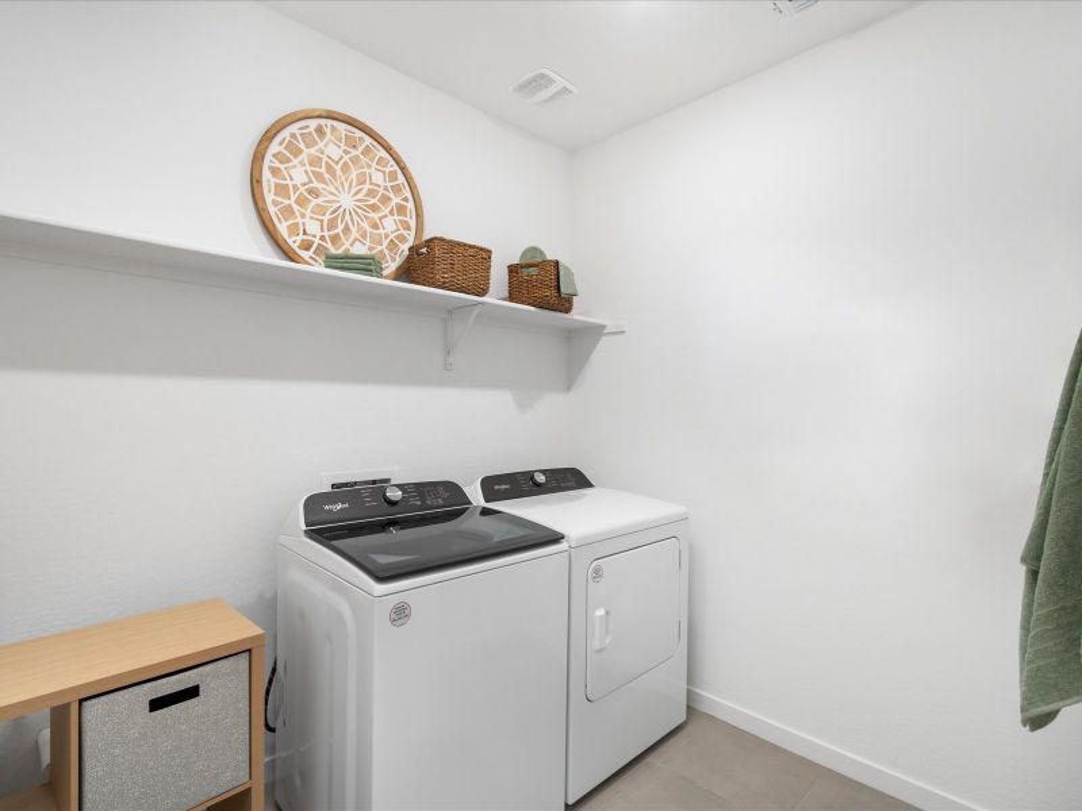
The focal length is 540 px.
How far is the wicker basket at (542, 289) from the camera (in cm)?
231.8
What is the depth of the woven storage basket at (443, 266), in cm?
198.9
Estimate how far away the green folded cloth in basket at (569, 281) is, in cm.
233.4
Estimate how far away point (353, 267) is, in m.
1.783
